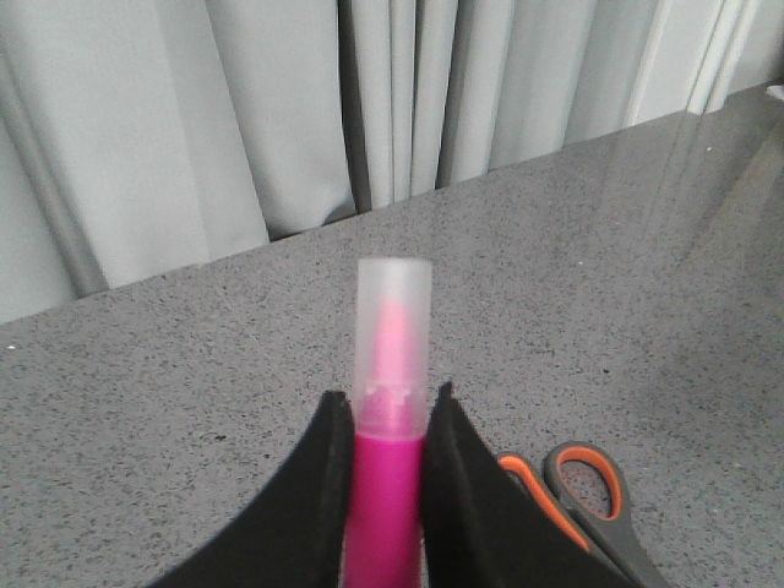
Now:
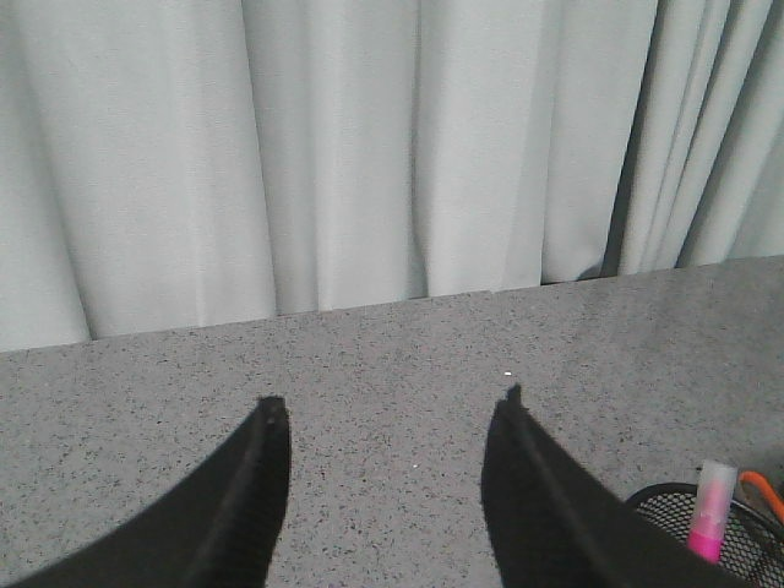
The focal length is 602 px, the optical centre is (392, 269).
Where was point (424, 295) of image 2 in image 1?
[100, 289]
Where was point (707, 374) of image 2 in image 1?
[462, 322]
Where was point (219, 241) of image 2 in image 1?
out of view
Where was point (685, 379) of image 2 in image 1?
[436, 335]
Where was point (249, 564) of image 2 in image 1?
on the gripper
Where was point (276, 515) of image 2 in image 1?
on the gripper
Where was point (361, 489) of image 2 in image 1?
out of view
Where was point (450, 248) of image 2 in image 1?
[110, 219]
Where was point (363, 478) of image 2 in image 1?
out of view
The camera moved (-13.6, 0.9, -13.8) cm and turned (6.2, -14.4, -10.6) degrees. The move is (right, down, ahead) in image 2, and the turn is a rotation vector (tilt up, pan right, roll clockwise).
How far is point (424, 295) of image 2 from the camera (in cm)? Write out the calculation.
In image 1: (100, 289)
Lens distortion: small
With the camera's turn undone = (100, 289) rotated by (-6.2, 14.4, 10.6) degrees = (264, 314)
Shift in x = 264 − 424 = -160 px
Pixels from centre = 264 − 392 = -128 px
Depth = (focal length × move right − pixels from centre × move ahead) ÷ shift = (602 × (-13.6) − (-128) × (-13.8)) ÷ (-160) = (-8187.2 − 1766.4) ÷ (-160) = -9953.6 ÷ (-160) = 62.2 cm
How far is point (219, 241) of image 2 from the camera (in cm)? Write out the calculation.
In image 1: out of view, so can't triangulate
Depth ≈ 49.7 cm
